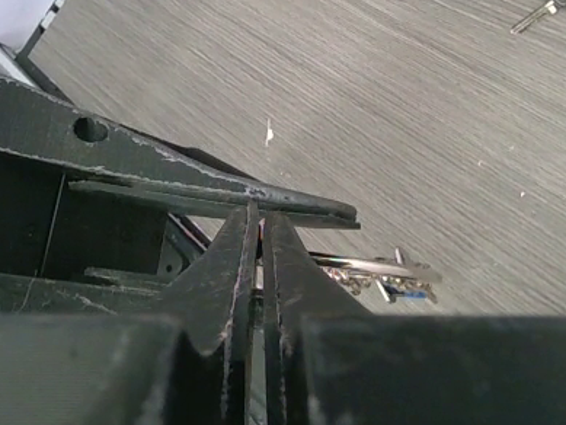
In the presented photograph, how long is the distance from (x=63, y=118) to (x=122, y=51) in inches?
17.10

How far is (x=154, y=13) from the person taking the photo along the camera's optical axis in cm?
54.3

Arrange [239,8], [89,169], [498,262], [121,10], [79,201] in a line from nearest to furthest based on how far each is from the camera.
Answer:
[89,169] → [79,201] → [498,262] → [239,8] → [121,10]

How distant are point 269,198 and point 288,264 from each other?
2.32 inches

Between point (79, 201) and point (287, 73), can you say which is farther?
point (287, 73)

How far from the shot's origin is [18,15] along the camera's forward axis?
657mm

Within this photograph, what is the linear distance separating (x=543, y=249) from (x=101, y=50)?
1.468 feet

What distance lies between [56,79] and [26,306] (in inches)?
19.82

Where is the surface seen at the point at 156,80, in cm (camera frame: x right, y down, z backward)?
(-12.0, -12.5, -52.8)

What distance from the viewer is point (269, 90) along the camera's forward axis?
472mm

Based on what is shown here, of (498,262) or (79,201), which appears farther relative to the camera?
(498,262)

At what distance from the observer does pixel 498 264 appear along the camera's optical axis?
377 mm

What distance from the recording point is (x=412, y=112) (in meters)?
0.42

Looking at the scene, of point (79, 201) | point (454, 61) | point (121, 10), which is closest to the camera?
point (79, 201)

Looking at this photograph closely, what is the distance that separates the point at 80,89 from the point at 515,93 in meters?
0.41

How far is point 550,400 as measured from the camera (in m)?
0.03

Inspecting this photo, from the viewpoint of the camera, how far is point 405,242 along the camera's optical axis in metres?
0.41

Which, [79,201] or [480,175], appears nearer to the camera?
[79,201]

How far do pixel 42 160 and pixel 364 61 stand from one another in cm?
33.2

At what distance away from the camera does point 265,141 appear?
1.529ft

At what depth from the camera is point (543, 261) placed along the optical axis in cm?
36.6

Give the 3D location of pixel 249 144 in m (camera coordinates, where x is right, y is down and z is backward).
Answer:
(-0.028, -0.057, -0.473)

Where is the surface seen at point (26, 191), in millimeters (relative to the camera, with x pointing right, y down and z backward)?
(-75, -6, -165)
